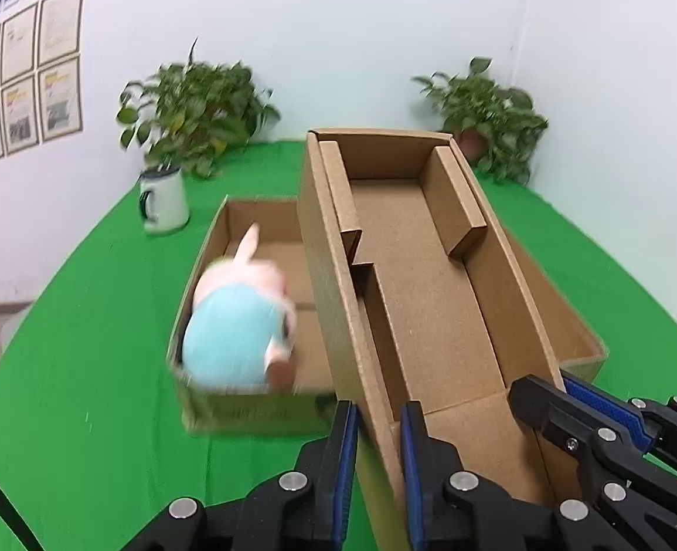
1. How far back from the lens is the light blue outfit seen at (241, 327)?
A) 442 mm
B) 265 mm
B)
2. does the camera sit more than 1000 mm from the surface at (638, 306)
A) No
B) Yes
A)
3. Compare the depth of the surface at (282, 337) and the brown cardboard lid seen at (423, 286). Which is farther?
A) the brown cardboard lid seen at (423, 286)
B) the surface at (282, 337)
B)
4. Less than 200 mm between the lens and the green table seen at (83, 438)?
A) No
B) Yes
A)
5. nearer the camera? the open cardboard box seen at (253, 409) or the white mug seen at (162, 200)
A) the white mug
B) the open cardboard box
B)
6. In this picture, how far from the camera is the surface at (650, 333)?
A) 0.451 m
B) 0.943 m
A)
